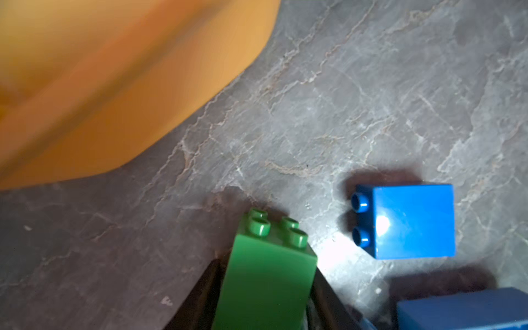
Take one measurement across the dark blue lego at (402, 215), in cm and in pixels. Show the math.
True span: about 3.2 cm
Endpoints: (402, 185), (404, 258)
Span in pixels = sqrt((404 - 402)^2 + (258 - 185)^2) = 73 px
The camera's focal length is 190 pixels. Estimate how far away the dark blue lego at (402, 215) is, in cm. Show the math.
Depth = focal length * true span / span in pixels = 190 * 3.2 / 73 = 8.3 cm
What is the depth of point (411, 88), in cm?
10.2
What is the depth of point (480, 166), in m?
0.10
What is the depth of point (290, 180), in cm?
10.0
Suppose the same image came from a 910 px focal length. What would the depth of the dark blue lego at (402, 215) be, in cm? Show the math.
Depth = focal length * true span / span in pixels = 910 * 3.2 / 73 = 39.9 cm
